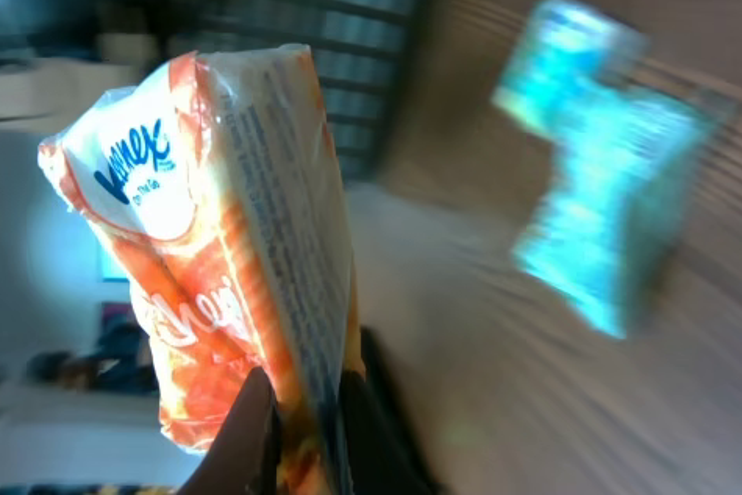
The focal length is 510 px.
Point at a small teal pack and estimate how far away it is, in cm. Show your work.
Pixel: (578, 50)
Opposite edges: (534, 131), (598, 11)
Apparent span = √((598 − 534)² + (131 − 11)²) = 136 px
Physical span ≈ 8.1 cm
Distance = focal length × physical span ÷ apparent span = 510 × 8.1 ÷ 136 = 30.4 cm
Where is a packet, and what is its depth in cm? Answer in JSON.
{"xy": [192, 167], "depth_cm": 7.9}
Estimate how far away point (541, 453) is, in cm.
31.1
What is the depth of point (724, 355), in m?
0.220
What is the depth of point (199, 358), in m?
0.101
